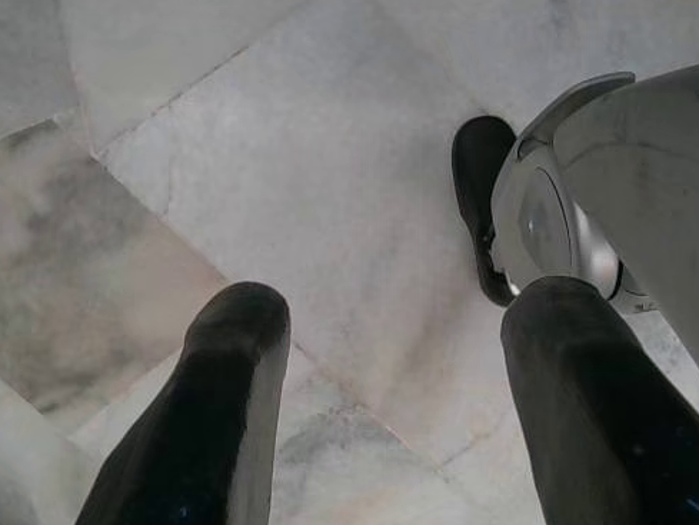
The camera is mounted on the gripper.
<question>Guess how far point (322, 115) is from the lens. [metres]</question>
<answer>Point (322, 115) sits about 0.580 m away.</answer>
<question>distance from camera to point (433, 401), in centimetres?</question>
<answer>Looks like 62.8 cm.</answer>
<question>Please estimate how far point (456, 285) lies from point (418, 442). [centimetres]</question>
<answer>About 18.7 cm apart.</answer>
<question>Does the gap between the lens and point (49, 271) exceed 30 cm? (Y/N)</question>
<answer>Y</answer>
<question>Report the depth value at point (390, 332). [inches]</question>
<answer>24.3 in, roughly.</answer>
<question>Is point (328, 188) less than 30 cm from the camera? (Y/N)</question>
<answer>N</answer>
